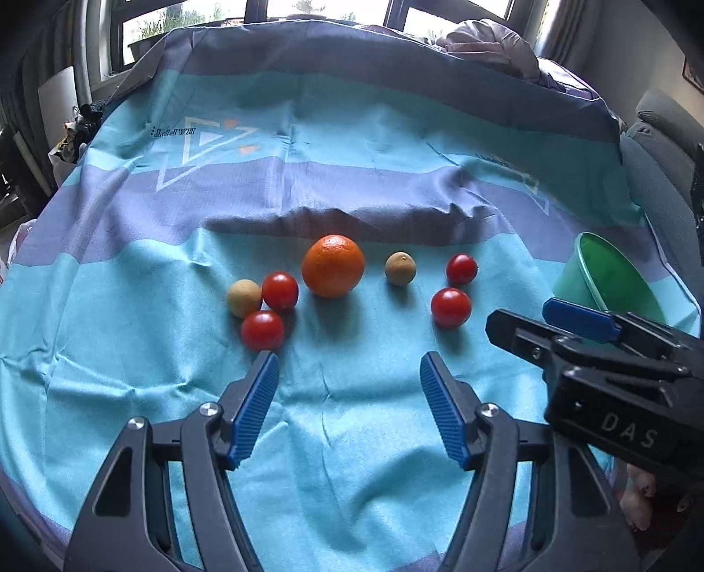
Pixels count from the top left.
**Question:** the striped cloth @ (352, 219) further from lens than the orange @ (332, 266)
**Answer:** yep

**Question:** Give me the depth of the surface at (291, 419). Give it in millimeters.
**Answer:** 146 mm, roughly.

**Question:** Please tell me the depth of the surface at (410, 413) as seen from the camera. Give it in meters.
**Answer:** 0.157 m or so.

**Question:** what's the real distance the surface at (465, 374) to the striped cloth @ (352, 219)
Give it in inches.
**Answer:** Around 6.0 in.

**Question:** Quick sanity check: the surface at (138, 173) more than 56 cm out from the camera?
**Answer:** nope

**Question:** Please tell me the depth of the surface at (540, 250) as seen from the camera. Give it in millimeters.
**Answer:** I'd say 298 mm.

